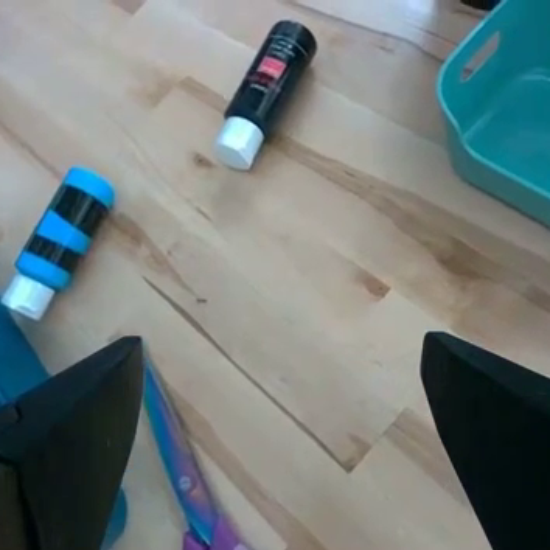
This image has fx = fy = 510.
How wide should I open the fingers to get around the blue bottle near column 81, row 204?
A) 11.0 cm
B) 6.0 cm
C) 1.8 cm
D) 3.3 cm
D
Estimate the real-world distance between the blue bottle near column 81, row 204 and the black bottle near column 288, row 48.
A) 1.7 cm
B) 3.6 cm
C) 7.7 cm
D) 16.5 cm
D
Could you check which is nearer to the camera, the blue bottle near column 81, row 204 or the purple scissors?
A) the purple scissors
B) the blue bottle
A
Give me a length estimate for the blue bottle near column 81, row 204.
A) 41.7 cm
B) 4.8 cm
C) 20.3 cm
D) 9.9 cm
D
